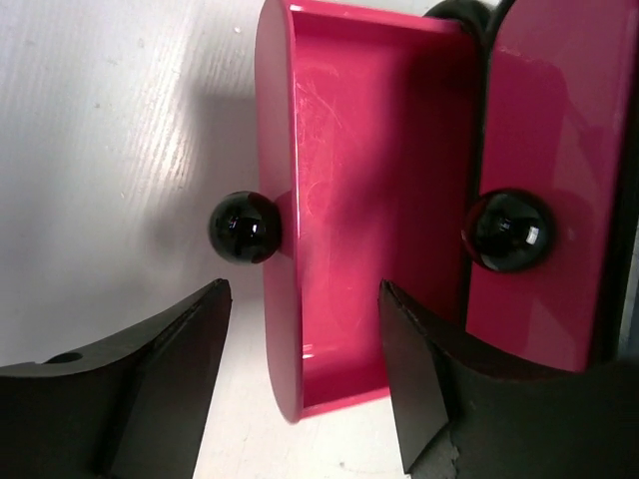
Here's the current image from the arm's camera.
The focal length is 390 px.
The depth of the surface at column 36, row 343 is 8.1 inches.
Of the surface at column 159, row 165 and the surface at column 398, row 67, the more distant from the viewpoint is the surface at column 159, row 165.
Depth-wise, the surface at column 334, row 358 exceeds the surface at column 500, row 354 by 4.9 inches.
